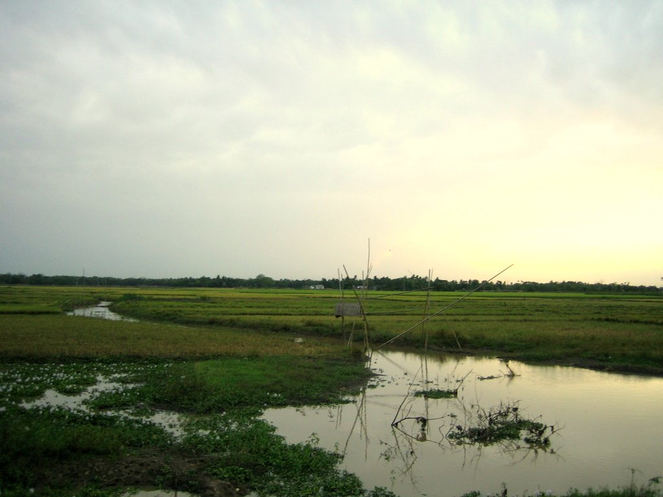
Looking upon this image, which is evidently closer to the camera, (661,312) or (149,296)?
(661,312)

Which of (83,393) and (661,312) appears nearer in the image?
(83,393)

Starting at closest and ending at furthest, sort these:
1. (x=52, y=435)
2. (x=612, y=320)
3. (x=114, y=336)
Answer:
(x=52, y=435) → (x=114, y=336) → (x=612, y=320)

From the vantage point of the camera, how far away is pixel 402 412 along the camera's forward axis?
9516 millimetres

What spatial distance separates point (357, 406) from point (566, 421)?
385cm

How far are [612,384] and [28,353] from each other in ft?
50.1

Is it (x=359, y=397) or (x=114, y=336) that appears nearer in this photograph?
(x=359, y=397)

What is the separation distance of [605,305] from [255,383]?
35.4 meters

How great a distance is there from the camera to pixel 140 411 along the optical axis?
8.48 metres

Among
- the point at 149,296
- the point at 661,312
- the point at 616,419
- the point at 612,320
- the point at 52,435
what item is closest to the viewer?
the point at 52,435

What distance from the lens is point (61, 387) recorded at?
395 inches

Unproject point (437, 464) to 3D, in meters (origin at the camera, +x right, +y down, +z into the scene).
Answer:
(1.46, 2.98, 6.83)

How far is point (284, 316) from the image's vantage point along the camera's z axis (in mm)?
27750

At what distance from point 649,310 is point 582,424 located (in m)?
27.2

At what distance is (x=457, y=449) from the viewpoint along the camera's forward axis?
7445 millimetres

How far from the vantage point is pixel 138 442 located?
6688 mm

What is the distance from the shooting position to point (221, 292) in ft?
231

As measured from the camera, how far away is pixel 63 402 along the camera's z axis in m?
9.04

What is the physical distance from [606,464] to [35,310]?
94.8ft

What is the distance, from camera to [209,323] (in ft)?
87.1

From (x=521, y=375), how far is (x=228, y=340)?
962cm

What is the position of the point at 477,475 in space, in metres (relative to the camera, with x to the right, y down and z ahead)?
(1.90, 2.96, 6.43)

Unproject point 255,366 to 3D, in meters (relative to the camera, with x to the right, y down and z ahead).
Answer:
(-1.93, 3.00, 12.55)
